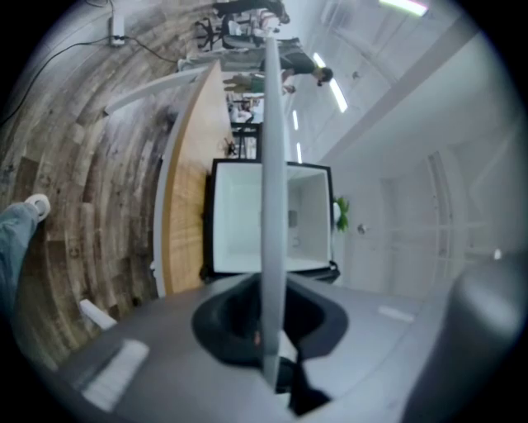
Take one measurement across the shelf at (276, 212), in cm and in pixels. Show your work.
Real size ≈ 1.5 cm
Edges: (261, 212), (287, 212)
Size in pixels = 287 − 261 = 26 px
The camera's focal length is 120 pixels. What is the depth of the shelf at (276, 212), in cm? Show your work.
Depth = focal length × real size ÷ size in pixels = 120 × 1.5 ÷ 26 = 6.9 cm
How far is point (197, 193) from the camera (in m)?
0.355
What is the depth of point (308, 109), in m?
3.419
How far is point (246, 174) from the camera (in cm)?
49.1
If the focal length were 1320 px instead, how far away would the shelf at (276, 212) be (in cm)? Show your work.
Depth = focal length × real size ÷ size in pixels = 1320 × 1.5 ÷ 26 = 76.2 cm
